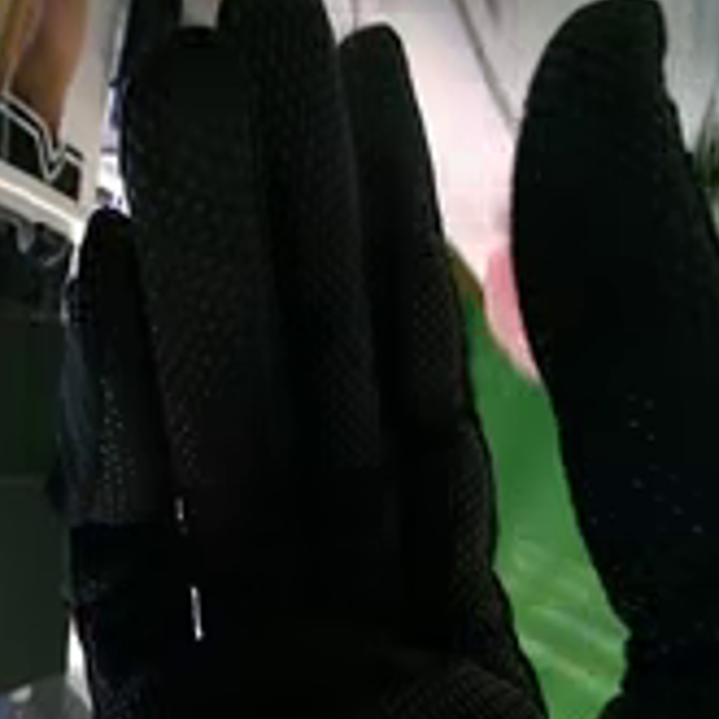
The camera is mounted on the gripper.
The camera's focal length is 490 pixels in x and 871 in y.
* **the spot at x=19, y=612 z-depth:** 0.7 m
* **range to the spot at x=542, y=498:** 1.3 m
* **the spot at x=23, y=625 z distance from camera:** 0.7 m
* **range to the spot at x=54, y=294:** 0.8 m
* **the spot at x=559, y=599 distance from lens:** 1.2 m
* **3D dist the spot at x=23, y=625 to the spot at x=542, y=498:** 1.1 m
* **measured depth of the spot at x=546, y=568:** 1.3 m
